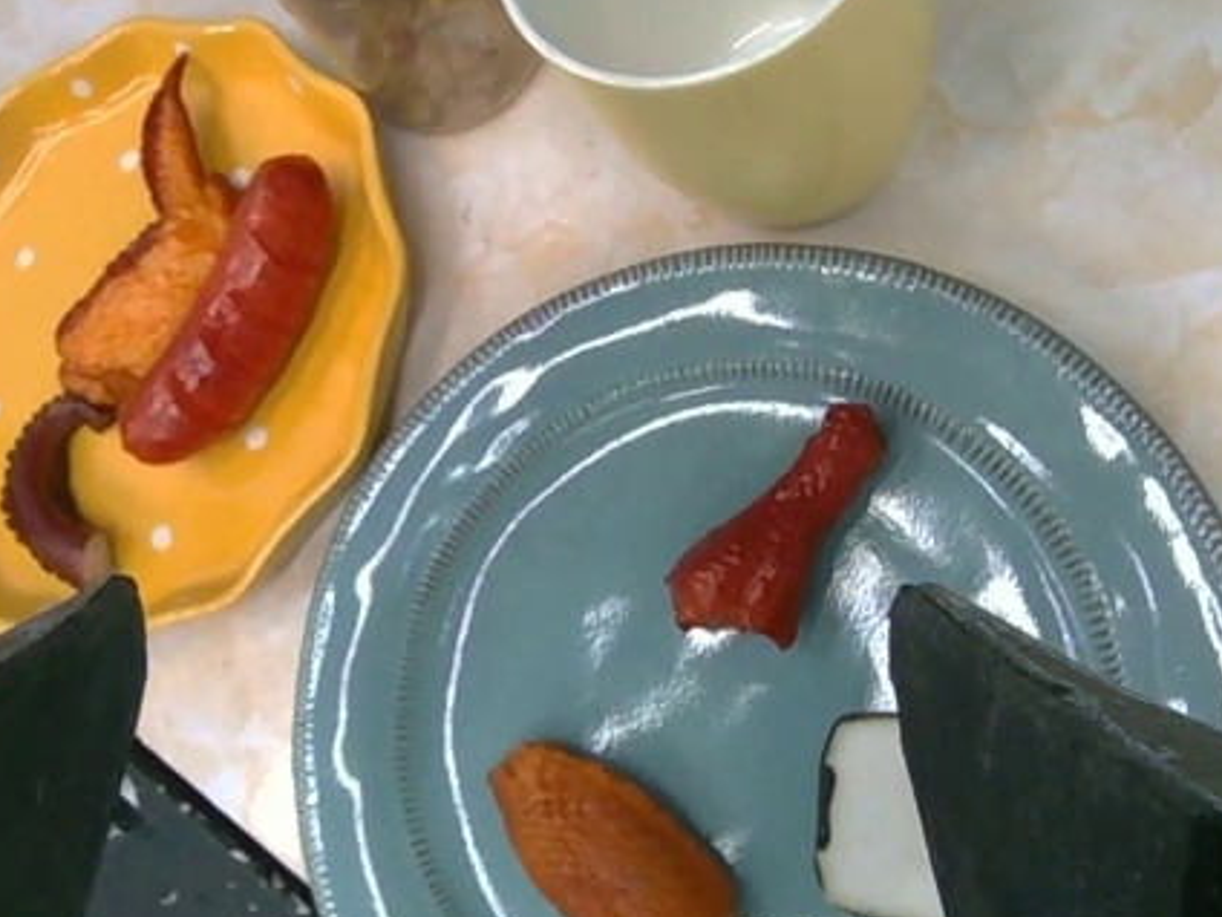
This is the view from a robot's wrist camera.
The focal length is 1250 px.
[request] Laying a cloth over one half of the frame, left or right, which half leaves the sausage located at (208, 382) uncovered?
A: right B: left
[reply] A: right
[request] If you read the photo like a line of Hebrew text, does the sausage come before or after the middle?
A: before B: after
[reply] B: after
